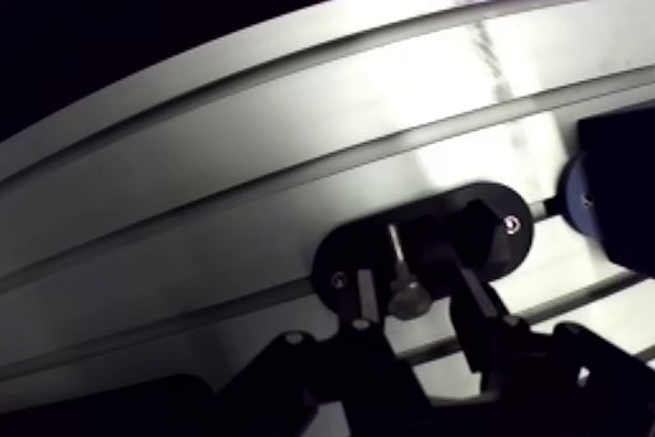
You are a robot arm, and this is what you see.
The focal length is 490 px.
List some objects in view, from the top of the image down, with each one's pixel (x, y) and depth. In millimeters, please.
1. black oval mount: [489, 227]; 200 mm
2. silver metal bolt: [410, 300]; 177 mm

